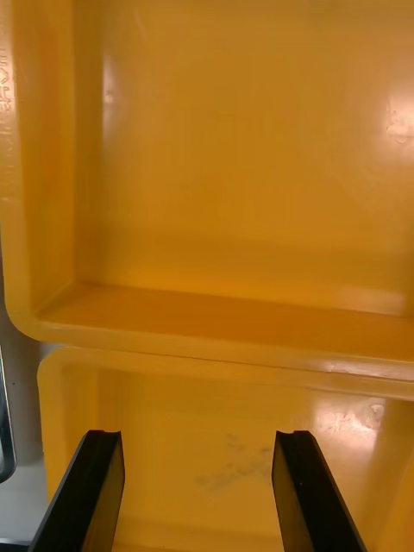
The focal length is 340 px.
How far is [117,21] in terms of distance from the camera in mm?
221

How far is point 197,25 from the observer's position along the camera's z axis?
22.0 centimetres

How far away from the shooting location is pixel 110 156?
247 millimetres

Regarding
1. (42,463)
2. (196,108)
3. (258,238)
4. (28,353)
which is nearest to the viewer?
(196,108)

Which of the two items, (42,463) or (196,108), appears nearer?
(196,108)

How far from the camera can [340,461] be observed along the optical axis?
1.059ft

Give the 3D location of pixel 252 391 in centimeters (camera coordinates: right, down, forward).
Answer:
(4.7, 10.3, 30.2)

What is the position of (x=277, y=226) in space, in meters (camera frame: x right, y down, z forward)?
(0.058, -0.037, 0.257)

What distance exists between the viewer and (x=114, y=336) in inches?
8.61

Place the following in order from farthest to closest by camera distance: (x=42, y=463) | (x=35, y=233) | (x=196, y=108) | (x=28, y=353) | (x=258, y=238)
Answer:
(x=42, y=463)
(x=28, y=353)
(x=258, y=238)
(x=196, y=108)
(x=35, y=233)

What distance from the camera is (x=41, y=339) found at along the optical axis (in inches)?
8.67

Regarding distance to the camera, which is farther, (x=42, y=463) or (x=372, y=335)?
(x=42, y=463)

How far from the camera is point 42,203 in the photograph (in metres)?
0.21

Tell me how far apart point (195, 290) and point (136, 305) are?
5.1cm

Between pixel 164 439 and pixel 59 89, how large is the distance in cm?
30.1

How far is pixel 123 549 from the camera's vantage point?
1.197 feet

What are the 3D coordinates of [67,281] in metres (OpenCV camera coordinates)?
(-0.100, 0.004, 0.259)

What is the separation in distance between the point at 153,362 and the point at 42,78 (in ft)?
0.61

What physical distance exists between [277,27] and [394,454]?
372 mm

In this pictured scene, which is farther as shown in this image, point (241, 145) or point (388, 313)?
point (388, 313)

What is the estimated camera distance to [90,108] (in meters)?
0.24

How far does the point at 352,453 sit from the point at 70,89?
1.267ft

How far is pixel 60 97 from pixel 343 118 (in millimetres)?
191
